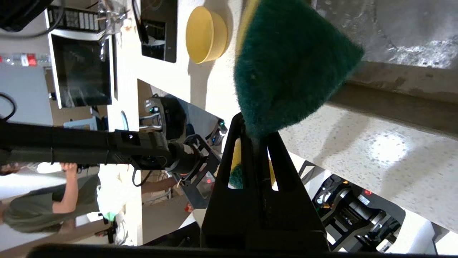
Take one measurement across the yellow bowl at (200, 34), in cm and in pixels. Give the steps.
Actual span ≈ 9.8 cm
Edges: (185, 34), (227, 34)
Span in pixels = 227 - 185 = 42 px
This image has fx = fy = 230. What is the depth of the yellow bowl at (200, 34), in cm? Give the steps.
Distance from the camera = focal length · actual span / span in pixels = 230 · 9.8 / 42 = 53.7 cm
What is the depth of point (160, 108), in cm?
251.0
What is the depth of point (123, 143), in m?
0.517
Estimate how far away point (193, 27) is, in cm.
52.1
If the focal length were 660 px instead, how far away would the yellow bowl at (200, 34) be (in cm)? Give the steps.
Distance from the camera = focal length · actual span / span in pixels = 660 · 9.8 / 42 = 154.0 cm
